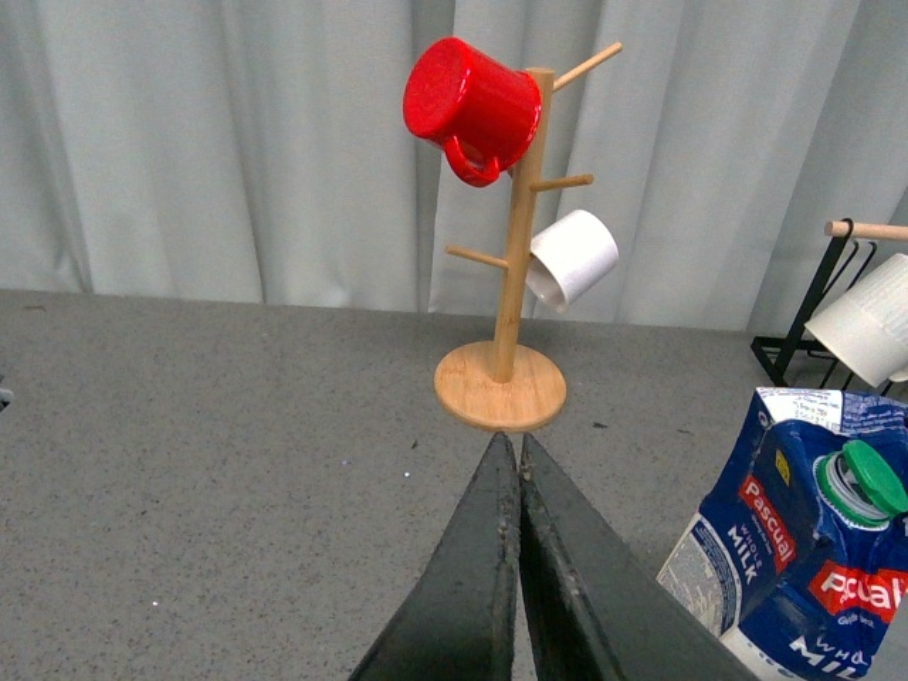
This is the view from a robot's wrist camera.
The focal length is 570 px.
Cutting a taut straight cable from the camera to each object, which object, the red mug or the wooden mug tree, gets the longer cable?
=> The wooden mug tree
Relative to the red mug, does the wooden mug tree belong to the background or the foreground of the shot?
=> The background
